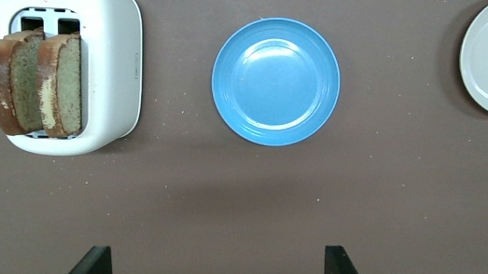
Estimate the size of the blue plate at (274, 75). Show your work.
Physical size: about 19.8 cm
Opposite edges: (212, 81), (339, 81)
Size in the image = 339 - 212 = 127 px
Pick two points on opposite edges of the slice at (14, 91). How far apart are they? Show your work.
Physical size: about 10.5 cm
Opposite edges: (14, 134), (16, 33)
Size in the image = sqrt((16 - 14)^2 + (134 - 33)^2) = 101 px
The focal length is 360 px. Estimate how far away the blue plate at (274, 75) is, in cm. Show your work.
Depth = focal length * physical size / size in the image = 360 * 19.8 / 127 = 56.1 cm
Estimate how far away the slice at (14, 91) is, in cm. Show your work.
Depth = focal length * physical size / size in the image = 360 * 10.5 / 101 = 37.4 cm
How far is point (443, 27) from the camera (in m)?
0.58
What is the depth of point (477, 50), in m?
0.57
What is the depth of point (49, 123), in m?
0.36
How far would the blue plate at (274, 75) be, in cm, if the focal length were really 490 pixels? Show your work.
Depth = focal length * physical size / size in the image = 490 * 19.8 / 127 = 76.4 cm
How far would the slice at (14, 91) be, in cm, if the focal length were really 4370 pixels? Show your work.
Depth = focal length * physical size / size in the image = 4370 * 10.5 / 101 = 454.3 cm
